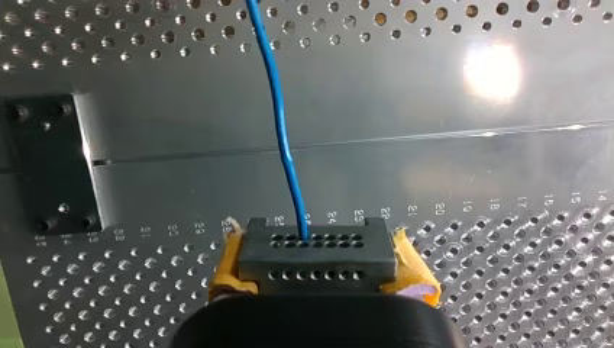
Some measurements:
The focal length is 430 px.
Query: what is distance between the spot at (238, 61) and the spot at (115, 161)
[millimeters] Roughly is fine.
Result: 114
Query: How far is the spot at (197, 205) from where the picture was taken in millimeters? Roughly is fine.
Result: 322
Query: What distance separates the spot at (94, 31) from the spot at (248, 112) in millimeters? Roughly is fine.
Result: 112
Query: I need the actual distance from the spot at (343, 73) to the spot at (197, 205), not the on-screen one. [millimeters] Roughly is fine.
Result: 142
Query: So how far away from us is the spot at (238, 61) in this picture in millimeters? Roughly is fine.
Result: 294
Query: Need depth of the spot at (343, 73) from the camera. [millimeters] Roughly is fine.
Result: 297
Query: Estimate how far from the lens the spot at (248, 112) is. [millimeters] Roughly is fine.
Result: 304
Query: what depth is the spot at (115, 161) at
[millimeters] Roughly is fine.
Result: 313
